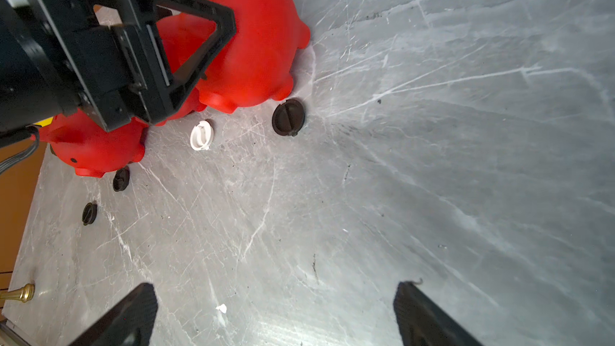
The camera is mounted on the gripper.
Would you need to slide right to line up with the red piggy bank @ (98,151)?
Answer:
No.
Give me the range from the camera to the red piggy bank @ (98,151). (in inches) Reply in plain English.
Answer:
Along the camera's viewing axis, the red piggy bank @ (98,151) is 12.4 inches out.
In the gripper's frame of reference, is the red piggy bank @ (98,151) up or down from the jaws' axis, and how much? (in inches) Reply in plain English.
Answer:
The up/down offset of the red piggy bank @ (98,151) from the tool axis, in the gripper's own frame, is 1.8 inches down.
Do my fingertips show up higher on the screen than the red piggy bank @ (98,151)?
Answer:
No.
